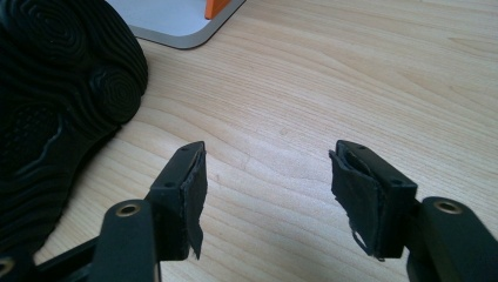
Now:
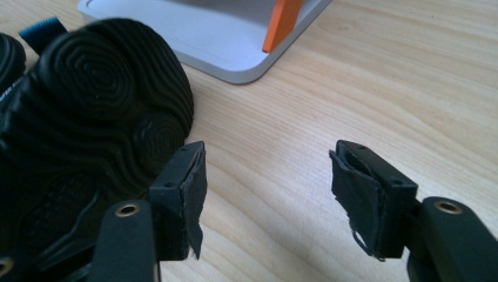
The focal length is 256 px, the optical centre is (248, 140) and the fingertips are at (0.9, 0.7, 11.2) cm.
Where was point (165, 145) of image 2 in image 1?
[120, 94]
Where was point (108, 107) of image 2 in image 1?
[63, 52]
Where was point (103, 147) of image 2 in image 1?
[62, 86]
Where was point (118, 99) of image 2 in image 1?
[71, 46]
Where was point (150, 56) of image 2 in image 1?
[99, 16]
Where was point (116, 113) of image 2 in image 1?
[71, 59]
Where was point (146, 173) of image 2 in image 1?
[105, 117]
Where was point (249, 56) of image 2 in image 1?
[193, 23]
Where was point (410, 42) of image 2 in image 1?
[331, 4]
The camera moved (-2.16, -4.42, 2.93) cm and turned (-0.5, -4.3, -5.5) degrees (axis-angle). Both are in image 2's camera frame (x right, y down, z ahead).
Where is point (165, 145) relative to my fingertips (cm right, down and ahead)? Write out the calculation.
Same point in image 1: (120, 94)
Lens distortion: small
Without the rotation = (120, 94) rotated by (0.5, 4.3, 5.5) degrees = (148, 82)
Parallax in y = 82 - 145 = -63 px
Pixels from centre = 82 - 140 = -58 px
Depth = (focal length * move down - pixels from centre * move ahead) / parallax = (256 * (-4.42) - (-58) * 2.93) / (-63) = (-1131.52 - (-169.94)) / (-63) = -961.58 / (-63) = 15.3 cm
Right of the camera = (x - centre x) * depth / focal length = (165 - 248) * 15.3 / 256 = -5.0 cm
Down from the camera = (y - centre y) * depth / focal length = (145 - 140) * 15.3 / 256 = 0.3 cm
From the fingertips = (right, down, depth) - fingertips = (-5.0, 0.3, 15.3) - (0.9, 0.7, 11.2) = (-5.9, -0.4, 4.1) cm
If I closed now, would that point be between the fingertips? no
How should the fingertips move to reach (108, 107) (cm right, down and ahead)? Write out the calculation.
Same point in image 1: (63, 52)
Lens distortion: small
Without the rotation = (63, 52) rotated by (0.5, 4.3, 5.5) degrees = (99, 38)
Parallax in y = 38 - 107 = -69 px
Pixels from centre = 38 - 140 = -102 px
Depth = (focal length * move down - pixels from centre * move ahead) / parallax = (256 * (-4.42) - (-102) * 2.93) / (-69) = (-1131.52 - (-298.86)) / (-69) = -832.66 / (-69) = 12.1 cm
Right of the camera = (x - centre x) * depth / focal length = (108 - 248) * 12.1 / 256 = -6.6 cm
Down from the camera = (y - centre y) * depth / focal length = (107 - 140) * 12.1 / 256 = -1.6 cm
From the fingertips = (right, down, depth) - fingertips = (-6.6, -1.6, 12.1) - (0.9, 0.7, 11.2) = (-7.5, -2.3, 0.9) cm
If I closed now, would that point be between the fingertips? no
